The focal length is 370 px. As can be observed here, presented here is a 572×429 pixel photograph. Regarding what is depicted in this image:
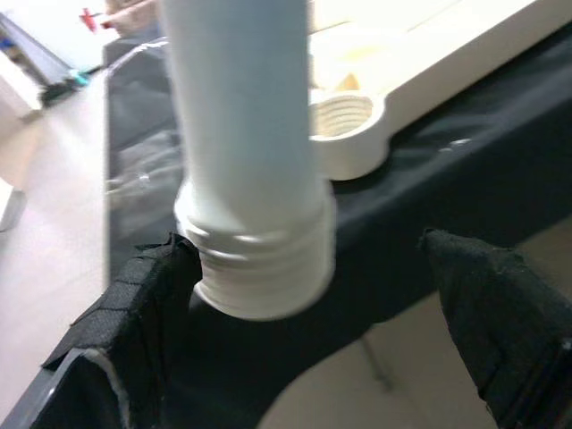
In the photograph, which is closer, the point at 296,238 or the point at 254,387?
the point at 296,238

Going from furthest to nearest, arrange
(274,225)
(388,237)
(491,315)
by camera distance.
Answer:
(388,237) > (274,225) > (491,315)

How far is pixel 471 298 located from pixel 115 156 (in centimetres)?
42.3

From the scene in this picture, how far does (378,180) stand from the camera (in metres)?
0.255

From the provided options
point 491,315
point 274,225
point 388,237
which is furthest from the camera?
point 388,237

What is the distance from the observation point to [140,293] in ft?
0.227

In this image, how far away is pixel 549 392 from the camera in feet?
0.203

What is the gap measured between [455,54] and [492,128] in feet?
0.192

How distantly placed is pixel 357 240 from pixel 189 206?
15.4 centimetres

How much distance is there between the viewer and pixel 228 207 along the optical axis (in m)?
0.096

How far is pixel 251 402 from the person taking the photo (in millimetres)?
268

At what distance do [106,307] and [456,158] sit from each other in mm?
244

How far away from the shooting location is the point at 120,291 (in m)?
0.069

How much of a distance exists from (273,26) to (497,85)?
280mm

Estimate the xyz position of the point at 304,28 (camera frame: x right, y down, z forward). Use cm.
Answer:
(0.3, -4.2, 8.0)

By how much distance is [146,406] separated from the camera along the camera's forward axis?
0.071 metres

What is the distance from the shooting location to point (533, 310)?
0.207 feet

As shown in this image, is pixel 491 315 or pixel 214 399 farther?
pixel 214 399

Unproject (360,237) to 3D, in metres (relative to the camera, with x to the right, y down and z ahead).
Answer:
(0.047, 0.014, 0.237)

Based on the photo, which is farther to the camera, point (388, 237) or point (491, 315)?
point (388, 237)

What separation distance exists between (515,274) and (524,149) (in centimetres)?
22.6

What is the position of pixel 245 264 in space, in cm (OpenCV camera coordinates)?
(-1.3, 1.4, 10.2)

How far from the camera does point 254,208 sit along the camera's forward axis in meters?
0.095
